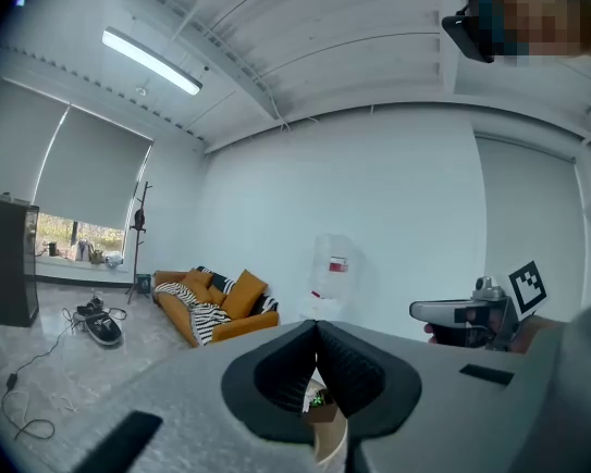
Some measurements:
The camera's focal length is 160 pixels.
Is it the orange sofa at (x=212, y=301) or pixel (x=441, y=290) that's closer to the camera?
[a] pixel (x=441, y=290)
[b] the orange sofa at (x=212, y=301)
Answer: [a]
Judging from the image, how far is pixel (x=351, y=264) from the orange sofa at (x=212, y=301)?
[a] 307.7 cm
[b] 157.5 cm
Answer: [b]
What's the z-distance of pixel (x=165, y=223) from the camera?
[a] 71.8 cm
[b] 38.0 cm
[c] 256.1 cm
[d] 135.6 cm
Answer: [c]
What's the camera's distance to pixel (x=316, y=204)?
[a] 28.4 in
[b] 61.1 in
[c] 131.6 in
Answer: [b]
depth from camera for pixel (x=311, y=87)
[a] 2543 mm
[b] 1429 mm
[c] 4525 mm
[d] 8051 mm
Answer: [b]
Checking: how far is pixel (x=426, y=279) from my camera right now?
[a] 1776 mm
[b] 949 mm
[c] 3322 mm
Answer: [b]
